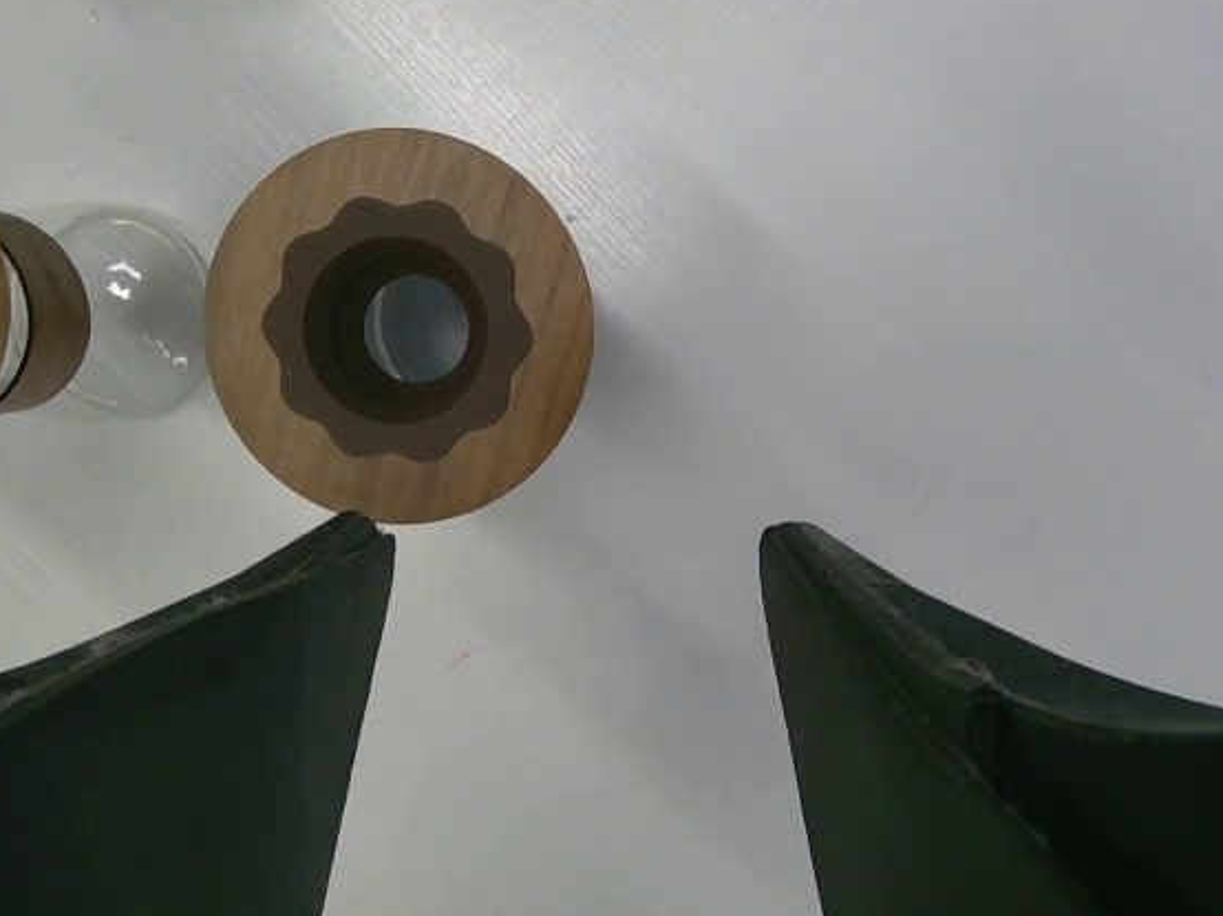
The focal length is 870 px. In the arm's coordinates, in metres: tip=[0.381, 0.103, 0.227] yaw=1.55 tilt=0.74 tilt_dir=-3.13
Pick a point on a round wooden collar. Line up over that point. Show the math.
Round wooden collar: pixel (369, 208)
Going straight down, the gripper lands at: (596, 401)
Offset right in the image ≈ -0.054 m
Offset up in the image ≈ 0.062 m
Image right, in the arm's axes = (cos(yaw), sin(yaw)) = (cos(1.55), sin(1.55)) = (0.021, 1.000)
Image up, in the arm's axes = (-sin(yaw), cos(yaw)) = (-1.000, 0.021)
Move = offset right × image right + offset up × image up = -0.054 × (0.021, 1.000) + 0.062 × (-1.000, 0.021) = (-0.063, -0.053) m
New position = tip + move = (0.381, 0.103) + (-0.063, -0.053) = (0.318, 0.050) m
Length of the move = √((-0.063)² + (-0.053)²) = 0.082 m
Lined up already (within 0.02 m)? 0.082 ≥ 0.02, so no
